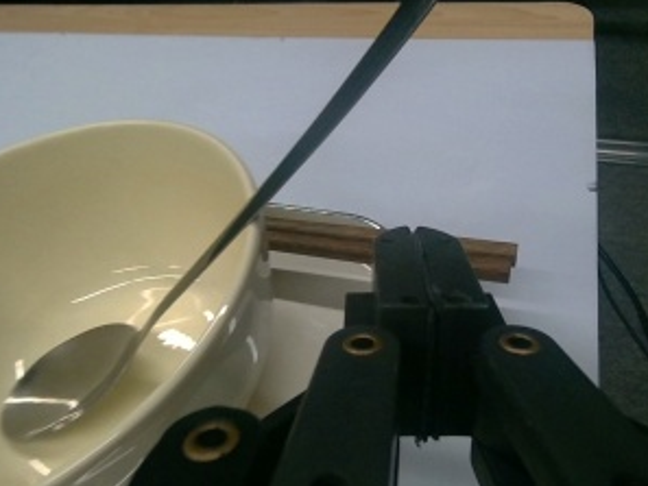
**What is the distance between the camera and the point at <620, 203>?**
100.0 cm

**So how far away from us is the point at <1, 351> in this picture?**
16.8 cm

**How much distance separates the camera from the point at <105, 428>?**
15.3 cm

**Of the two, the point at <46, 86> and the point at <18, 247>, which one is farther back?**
the point at <46, 86>

